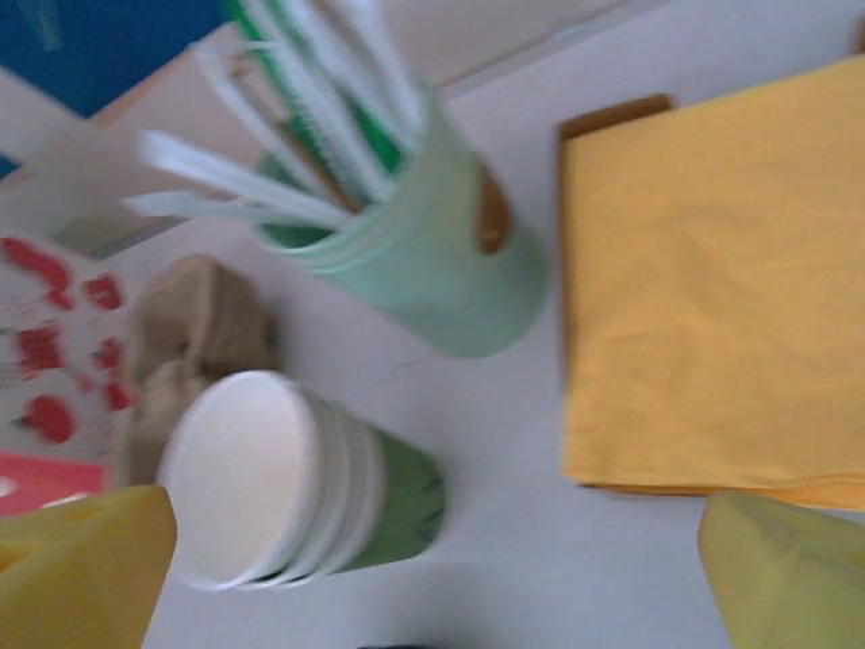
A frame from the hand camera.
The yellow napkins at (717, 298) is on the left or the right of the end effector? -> Right, I think.
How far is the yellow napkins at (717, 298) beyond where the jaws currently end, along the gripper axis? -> Something like 15.8 cm.
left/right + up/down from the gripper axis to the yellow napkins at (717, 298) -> The gripper should go 13.1 cm to the right and 2.7 cm down.
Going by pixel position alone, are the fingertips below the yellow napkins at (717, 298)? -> Yes.
